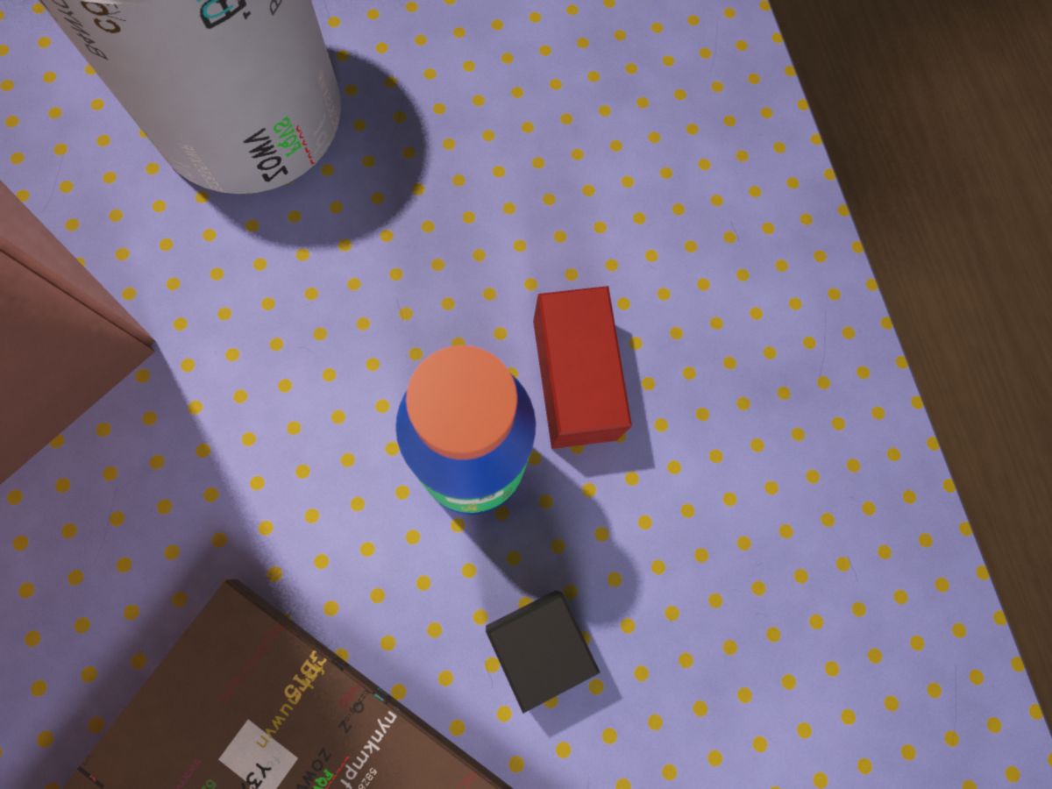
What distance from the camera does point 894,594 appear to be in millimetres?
331

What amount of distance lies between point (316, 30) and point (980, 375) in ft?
3.347

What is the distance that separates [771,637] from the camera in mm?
324

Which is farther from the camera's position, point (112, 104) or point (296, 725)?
point (112, 104)

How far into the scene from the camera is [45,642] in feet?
1.018

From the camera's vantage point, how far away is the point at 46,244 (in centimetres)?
30.2

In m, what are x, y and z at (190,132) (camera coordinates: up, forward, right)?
(0.104, 0.302, -0.134)

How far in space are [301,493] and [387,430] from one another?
4.5cm

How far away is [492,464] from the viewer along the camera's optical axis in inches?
8.98

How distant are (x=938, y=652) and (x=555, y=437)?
19.0 centimetres

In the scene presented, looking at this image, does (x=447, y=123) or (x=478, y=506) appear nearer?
(x=478, y=506)

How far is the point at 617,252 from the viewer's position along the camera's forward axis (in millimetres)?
360

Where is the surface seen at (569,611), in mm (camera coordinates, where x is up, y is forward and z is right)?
(-83, 292, 17)

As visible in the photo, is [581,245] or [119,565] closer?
[119,565]

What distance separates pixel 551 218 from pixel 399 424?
6.41 inches

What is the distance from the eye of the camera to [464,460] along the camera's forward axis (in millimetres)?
221

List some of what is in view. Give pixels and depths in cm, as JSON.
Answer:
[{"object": "block", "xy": [580, 367], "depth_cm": 30.7}]

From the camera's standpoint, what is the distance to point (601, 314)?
1.024 ft
